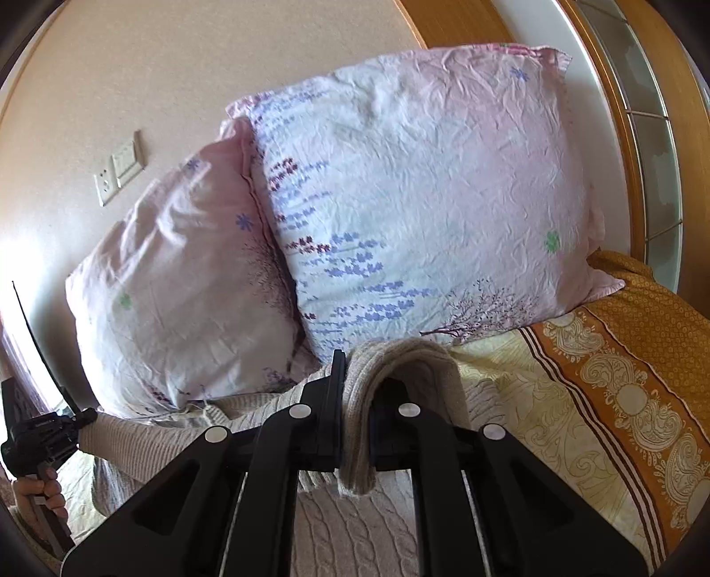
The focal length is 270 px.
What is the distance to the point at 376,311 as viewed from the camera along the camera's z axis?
0.945ft

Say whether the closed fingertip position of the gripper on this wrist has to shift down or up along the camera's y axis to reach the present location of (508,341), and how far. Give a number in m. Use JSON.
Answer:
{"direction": "down", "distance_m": 0.024}

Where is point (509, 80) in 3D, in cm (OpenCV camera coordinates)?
(16.7, -22.5, 19.5)

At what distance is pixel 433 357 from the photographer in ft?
0.364

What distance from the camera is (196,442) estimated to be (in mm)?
62

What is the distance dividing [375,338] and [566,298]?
239 millimetres

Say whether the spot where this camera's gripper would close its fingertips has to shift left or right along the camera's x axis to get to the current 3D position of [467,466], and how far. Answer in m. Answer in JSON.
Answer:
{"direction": "right", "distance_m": 0.033}

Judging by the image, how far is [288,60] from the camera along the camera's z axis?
0.935 feet

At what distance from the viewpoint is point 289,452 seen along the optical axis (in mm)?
62

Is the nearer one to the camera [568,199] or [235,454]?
[235,454]

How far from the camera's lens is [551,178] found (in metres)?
0.204

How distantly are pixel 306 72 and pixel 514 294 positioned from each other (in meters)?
0.390

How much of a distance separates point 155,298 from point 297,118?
275mm

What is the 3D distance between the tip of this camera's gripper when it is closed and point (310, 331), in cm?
21.3

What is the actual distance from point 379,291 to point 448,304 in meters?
0.072

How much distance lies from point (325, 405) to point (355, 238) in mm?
199

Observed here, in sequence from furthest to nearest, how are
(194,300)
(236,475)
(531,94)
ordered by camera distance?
1. (194,300)
2. (531,94)
3. (236,475)

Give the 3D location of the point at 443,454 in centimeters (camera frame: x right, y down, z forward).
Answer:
(2.4, 4.4, 6.0)

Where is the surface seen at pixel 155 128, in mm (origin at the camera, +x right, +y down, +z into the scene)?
(-349, -280, 322)

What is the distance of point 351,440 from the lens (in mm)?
80

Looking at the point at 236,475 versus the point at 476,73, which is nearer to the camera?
the point at 236,475

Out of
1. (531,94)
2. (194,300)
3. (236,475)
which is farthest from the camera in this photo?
(194,300)

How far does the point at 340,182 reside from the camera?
256 mm

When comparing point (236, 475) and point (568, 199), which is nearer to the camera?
point (236, 475)

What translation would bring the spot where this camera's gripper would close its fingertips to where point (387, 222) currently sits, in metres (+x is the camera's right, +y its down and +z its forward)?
(0.030, -0.098, 0.122)

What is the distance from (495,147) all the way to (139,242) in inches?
17.38

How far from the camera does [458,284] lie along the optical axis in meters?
0.254
